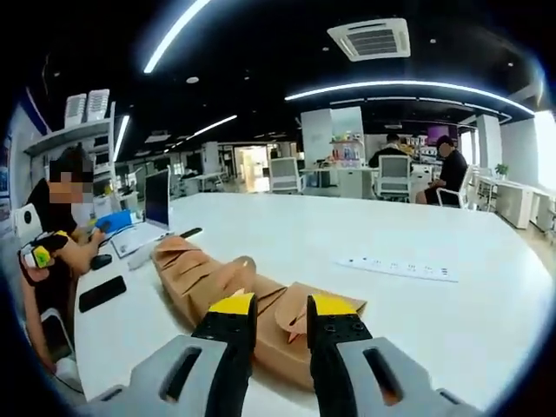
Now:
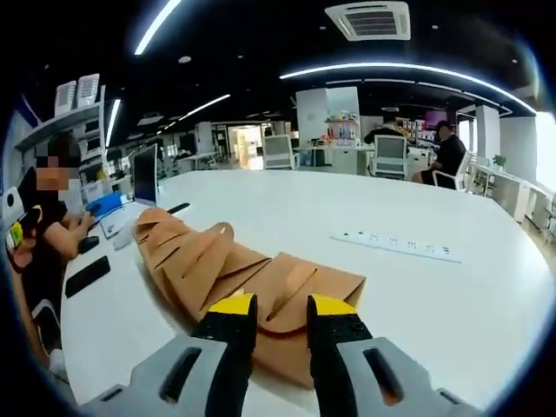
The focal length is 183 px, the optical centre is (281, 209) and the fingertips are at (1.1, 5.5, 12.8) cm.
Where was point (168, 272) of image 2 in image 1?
[195, 299]
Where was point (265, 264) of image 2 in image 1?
[282, 292]
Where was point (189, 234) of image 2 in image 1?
[210, 263]
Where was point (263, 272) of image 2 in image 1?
[281, 299]
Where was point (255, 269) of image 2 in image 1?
[275, 297]
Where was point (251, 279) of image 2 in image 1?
[272, 305]
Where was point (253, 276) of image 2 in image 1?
[273, 303]
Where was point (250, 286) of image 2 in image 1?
[272, 311]
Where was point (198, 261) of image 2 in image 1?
[224, 290]
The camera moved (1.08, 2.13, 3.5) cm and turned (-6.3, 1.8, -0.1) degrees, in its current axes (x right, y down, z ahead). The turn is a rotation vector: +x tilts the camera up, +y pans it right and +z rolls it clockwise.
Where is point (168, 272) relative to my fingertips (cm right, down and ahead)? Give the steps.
In image 1: (195, 299)
Lens distortion: too large to triangulate
Estimated depth ≈ 16.6 cm
Right of the camera ≈ -12.4 cm
Down from the camera ≈ 6.9 cm
Offset = (right, down, depth) - fingertips = (-12.4, 6.9, 16.6) - (1.1, 5.5, 12.8) = (-13.5, 1.4, 3.8) cm
Between the fingers? no
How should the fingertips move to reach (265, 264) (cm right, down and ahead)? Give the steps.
In image 1: (282, 292)
Lens distortion: too large to triangulate
Estimated depth ≈ 17.8 cm
Right of the camera ≈ -1.6 cm
Down from the camera ≈ 5.5 cm
Offset = (right, down, depth) - fingertips = (-1.6, 5.5, 17.8) - (1.1, 5.5, 12.8) = (-2.7, 0.0, 5.0) cm
Between the fingers? no
